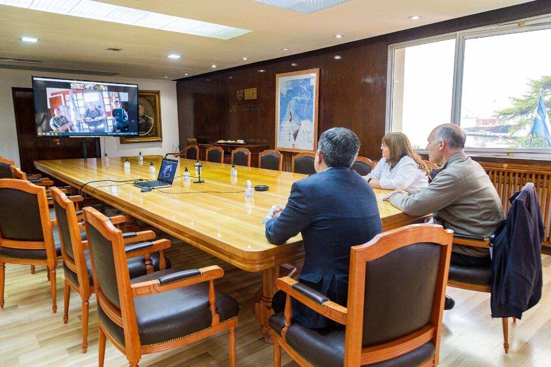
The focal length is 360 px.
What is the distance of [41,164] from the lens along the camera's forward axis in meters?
5.33

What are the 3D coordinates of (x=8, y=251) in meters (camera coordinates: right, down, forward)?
(-1.83, 0.46, 2.47)

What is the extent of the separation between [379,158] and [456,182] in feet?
10.4

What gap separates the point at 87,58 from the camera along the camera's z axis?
6.58 metres

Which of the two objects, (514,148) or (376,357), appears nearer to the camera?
(376,357)

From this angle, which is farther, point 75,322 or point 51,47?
point 51,47

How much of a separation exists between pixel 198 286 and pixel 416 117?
411 centimetres

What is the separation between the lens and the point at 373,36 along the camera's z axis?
4.98 metres

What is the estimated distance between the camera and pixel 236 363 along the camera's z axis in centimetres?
194

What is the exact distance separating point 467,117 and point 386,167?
74.3 inches

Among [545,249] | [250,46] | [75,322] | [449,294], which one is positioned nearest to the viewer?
[75,322]

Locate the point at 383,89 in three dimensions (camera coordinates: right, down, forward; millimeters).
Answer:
(1489, -1297, 4953)

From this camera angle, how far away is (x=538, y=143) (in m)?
3.80

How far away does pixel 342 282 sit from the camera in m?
1.39

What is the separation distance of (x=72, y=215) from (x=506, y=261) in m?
2.26

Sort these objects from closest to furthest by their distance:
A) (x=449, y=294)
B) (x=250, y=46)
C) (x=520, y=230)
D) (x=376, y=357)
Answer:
(x=376, y=357) → (x=520, y=230) → (x=449, y=294) → (x=250, y=46)

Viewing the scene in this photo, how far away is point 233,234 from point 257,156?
513cm

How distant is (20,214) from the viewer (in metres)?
2.38

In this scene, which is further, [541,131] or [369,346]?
[541,131]

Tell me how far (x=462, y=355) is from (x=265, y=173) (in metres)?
2.51

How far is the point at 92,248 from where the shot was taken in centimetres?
161

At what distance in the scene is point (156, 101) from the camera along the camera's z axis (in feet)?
31.2

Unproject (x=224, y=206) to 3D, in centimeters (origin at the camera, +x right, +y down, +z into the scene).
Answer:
(-33, 15, 237)
